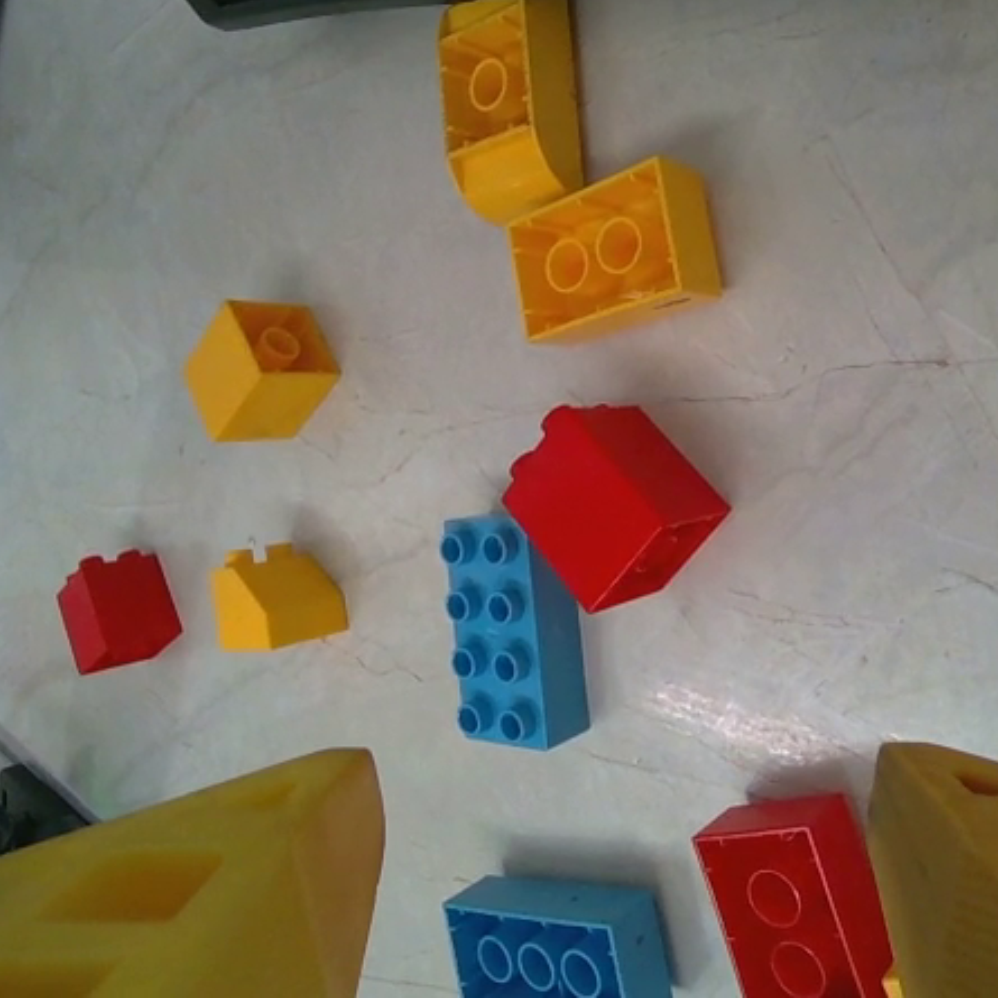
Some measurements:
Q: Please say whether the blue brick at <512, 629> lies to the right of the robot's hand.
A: Nope
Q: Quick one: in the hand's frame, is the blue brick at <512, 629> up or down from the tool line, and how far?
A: It's 7.4 cm down in the gripper's frame.
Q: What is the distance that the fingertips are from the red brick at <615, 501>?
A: Around 11.2 cm, I'd say.
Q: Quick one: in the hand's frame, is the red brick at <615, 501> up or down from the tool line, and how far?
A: Move the gripper 2.4 cm down.
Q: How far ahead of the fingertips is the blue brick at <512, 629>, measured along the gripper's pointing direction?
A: Approximately 12.7 cm.
